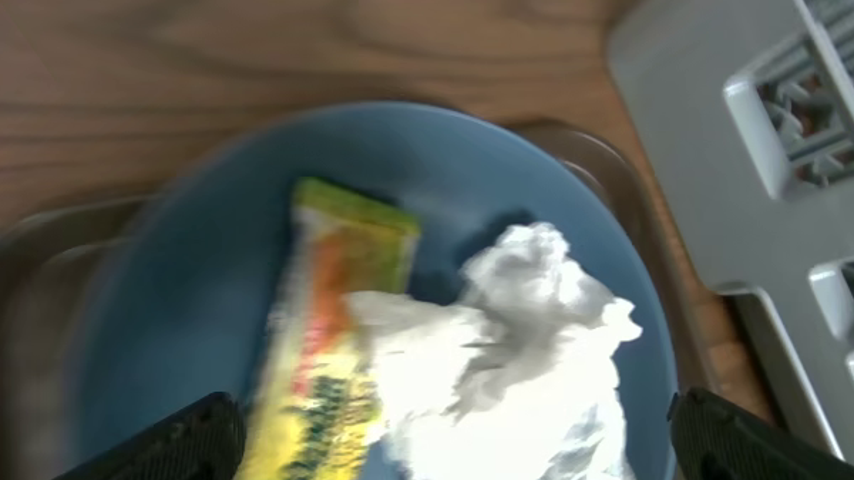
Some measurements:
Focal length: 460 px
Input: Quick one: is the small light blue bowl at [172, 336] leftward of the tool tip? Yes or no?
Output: yes
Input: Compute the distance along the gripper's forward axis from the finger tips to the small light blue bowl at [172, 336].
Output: 2.3 inches
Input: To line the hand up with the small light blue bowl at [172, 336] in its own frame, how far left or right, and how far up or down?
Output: 3.8 inches left; 1.0 inches down
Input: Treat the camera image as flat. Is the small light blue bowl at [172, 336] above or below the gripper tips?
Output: above
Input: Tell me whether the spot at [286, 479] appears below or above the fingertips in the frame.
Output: below
